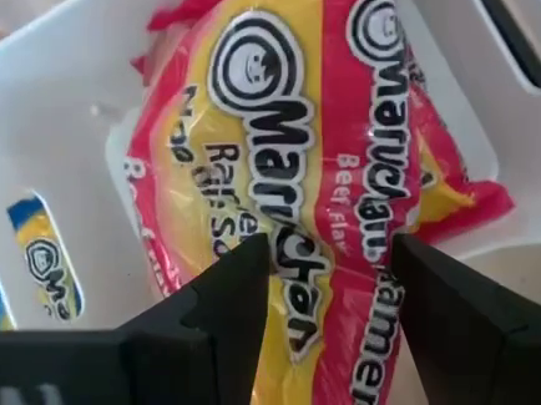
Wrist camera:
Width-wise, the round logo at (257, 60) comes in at 2.4 cm.
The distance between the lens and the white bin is 17.5 cm.
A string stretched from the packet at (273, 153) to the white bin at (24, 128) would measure 13.6 cm.
